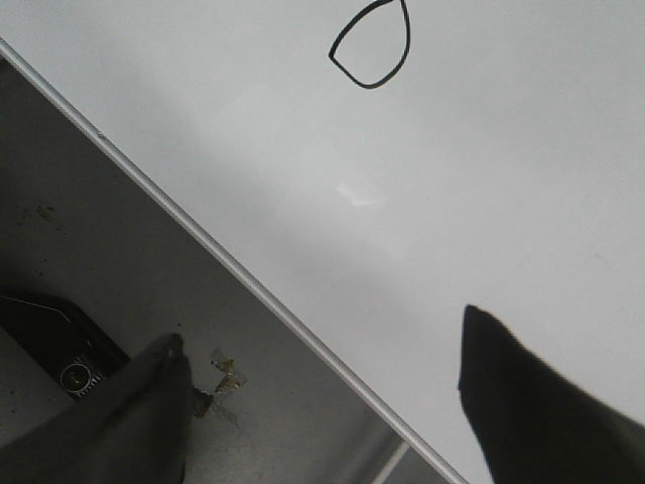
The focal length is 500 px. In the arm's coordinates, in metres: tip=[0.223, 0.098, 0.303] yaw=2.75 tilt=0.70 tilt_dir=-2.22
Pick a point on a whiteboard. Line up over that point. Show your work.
Whiteboard: at (478, 180)
Going straight down, the gripper lands at: (231, 392)
Error right in the image ≈ 0.139 m
Error up in the image ≈ 0.128 m
Image right, in the arm's axes = (cos(yaw), sin(yaw)) = (cos(2.75), sin(2.75)) = (-0.924, 0.382)
Image up, in the arm's axes = (-sin(yaw), cos(yaw)) = (-0.382, -0.924)
Move = error right × image right + error up × image up = 0.139 × (-0.924, 0.382) + 0.128 × (-0.382, -0.924) = (-0.177, -0.065) m
Target = tip + move = (0.223, 0.098) + (-0.177, -0.065) = (0.046, 0.033) m
Distance to move = √((-0.177)² + (-0.065)²) = 0.189 m
Lined up before the move (within 0.02 m)? 0.189 ≥ 0.02, so no
